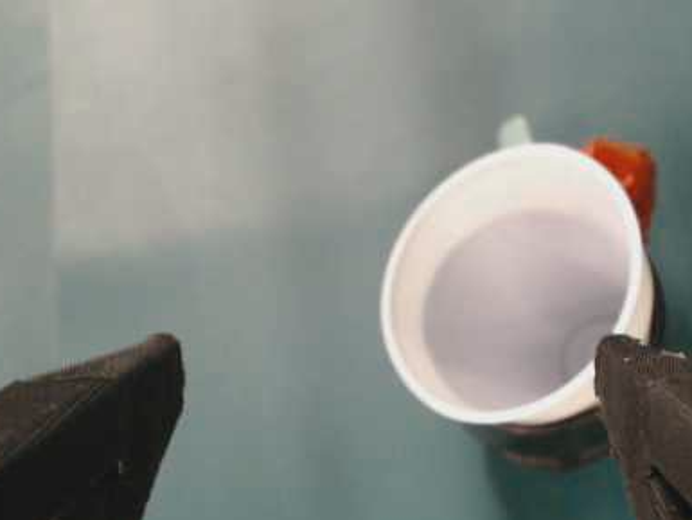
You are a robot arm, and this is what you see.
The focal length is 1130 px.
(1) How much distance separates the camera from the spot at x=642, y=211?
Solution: 35.1 cm
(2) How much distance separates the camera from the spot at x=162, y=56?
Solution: 48.7 cm
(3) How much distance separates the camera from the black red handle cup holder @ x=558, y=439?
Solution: 33.3 cm
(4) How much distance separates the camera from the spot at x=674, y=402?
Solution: 9.3 cm
